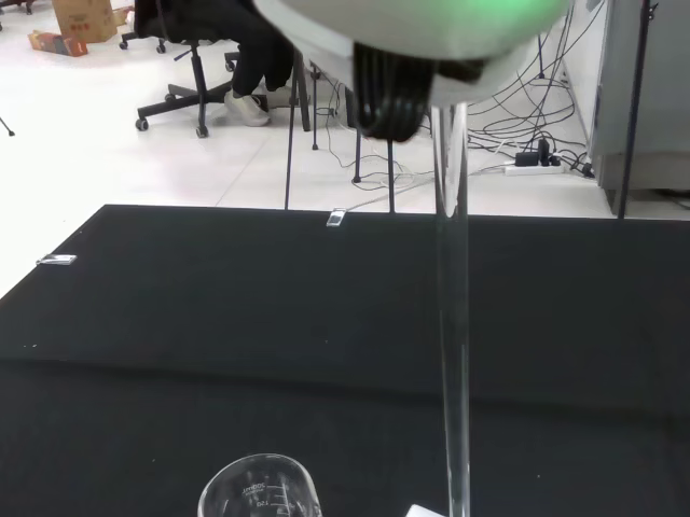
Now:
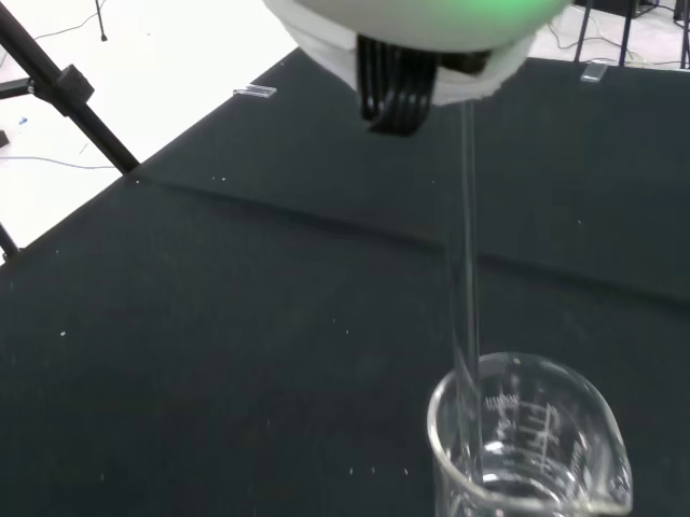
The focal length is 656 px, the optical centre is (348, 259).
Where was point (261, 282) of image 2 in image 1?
[76, 432]
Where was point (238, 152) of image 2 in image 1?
[46, 318]
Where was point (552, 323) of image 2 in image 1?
[307, 423]
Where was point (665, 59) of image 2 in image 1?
[426, 170]
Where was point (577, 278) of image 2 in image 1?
[324, 385]
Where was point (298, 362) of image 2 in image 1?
[113, 493]
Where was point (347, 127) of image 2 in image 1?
[143, 284]
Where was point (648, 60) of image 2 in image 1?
[414, 171]
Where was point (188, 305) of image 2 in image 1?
[13, 463]
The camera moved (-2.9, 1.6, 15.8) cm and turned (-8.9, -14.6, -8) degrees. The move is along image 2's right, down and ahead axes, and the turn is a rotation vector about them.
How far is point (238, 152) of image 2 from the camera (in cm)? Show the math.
Match in image 1: (46, 318)
Lens distortion: small
With the camera's turn undone = (46, 318) rotated by (8.9, 14.6, 8) degrees = (232, 187)
Shift in y = 187 - 152 = 35 px
Pixels from centre = 187 - 259 = -72 px
Depth = (focal length * move down - pixels from centre * move ahead) / shift = (656 * 1.6 - (-72) * 15.8) / 35 = (1049.6 - (-1137.6)) / 35 = 2187.2 / 35 = 62.5 cm
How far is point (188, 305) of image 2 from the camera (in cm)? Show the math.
Match in image 1: (13, 463)
Lens distortion: small
With the camera's turn undone = (13, 463) rotated by (8.9, 14.6, 8) degrees = (194, 311)
Shift in x = 194 - 188 = 6 px, too small to triangulate
Estimated depth: about 45.7 cm
